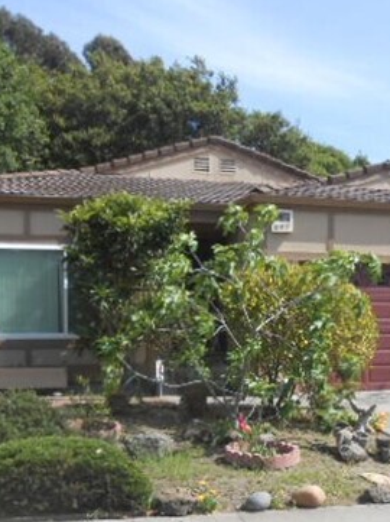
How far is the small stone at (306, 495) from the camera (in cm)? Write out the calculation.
Edge pixels: (290, 496), (326, 496)
True size: about 30.6 cm
Size in pixels = 326 - 290 = 36 px
Focal length: about 800 px
Distance from the camera = focal length * true size / size in pixels = 800 * 30.6 / 36 = 680.0 cm
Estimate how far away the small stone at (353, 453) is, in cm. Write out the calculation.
Edge pixels: (337, 452), (367, 452)
True size: about 30.3 cm
Size in pixels = 367 - 337 = 30 px
Distance from the camera = focal length * true size / size in pixels = 800 * 30.3 / 30 = 808.0 cm
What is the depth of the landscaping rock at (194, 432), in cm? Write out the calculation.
Edge pixels: (181, 432), (211, 432)
True size: about 32.6 cm
Size in pixels = 211 - 181 = 30 px
Distance from the camera = focal length * true size / size in pixels = 800 * 32.6 / 30 = 869.3 cm
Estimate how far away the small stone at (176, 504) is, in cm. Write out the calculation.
Edge pixels: (151, 504), (195, 506)
True size: about 35.7 cm
Size in pixels = sqrt((195 - 151)^2 + (506 - 504)^2) = 44 px
Distance from the camera = focal length * true size / size in pixels = 800 * 35.7 / 44 = 649.1 cm
